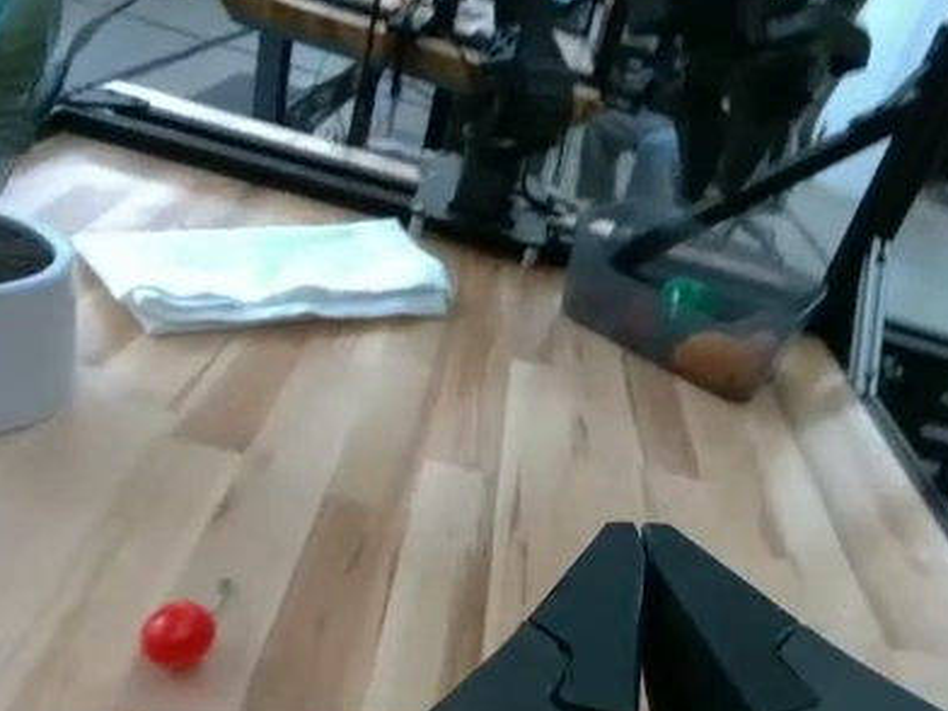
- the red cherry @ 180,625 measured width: 1 in
